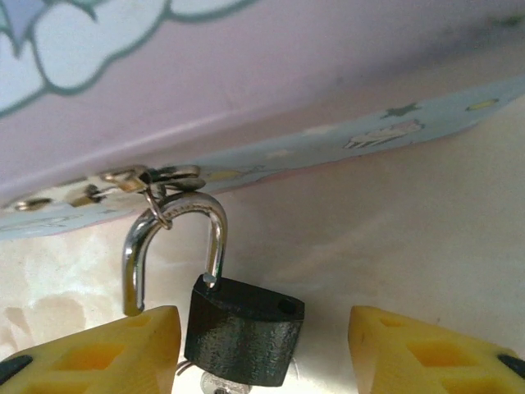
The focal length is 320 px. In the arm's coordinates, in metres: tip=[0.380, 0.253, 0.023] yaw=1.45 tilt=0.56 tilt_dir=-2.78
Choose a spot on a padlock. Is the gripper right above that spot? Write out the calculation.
Padlock: at (244, 332)
Where the gripper would land: (264, 322)
Error right in the picture ≈ -0.003 m
Error up in the picture ≈ 0.000 m
Picture right, in the arm's axes = (cos(yaw), sin(yaw)) = (cos(1.45), sin(1.45)) = (0.121, 0.993)
Picture up, in the arm's axes = (-sin(yaw), cos(yaw)) = (-0.993, 0.121)
Move = error right × picture right + error up × picture up = -0.003 × (0.121, 0.993) + 0.000 × (-0.993, 0.121) = (0.000, -0.003) m
New position = tip + move = (0.380, 0.253) + (0.000, -0.003) = (0.380, 0.250) m
Length of the move = √(0.000² + (-0.003)²) = 0.003 m
Lined up (within 0.02 m)? 0.003 < 0.02, so yes
